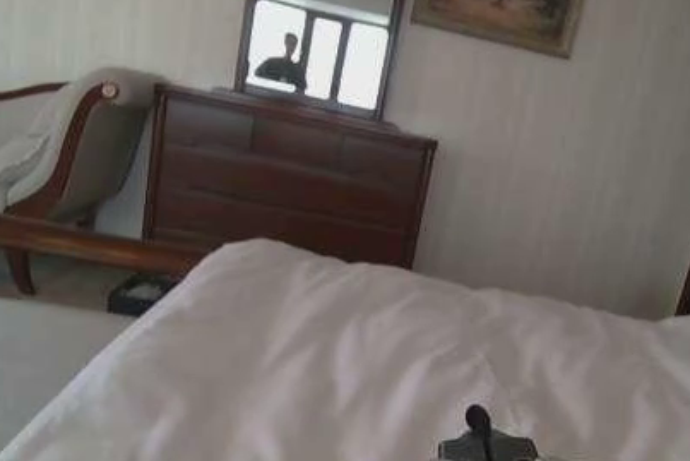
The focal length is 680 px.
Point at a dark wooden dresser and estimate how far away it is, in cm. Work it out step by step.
Position in the image: (245, 167)
Edges: (150, 160), (423, 197)
Size in the image = sqrt((423 - 150)^2 + (197 - 160)^2) = 275 px
True size: about 113.1 cm
Distance = focal length * true size / size in the image = 680 * 113.1 / 275 = 279.7 cm
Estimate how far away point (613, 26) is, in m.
3.31
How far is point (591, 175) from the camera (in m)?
3.49
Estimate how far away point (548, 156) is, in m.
3.44
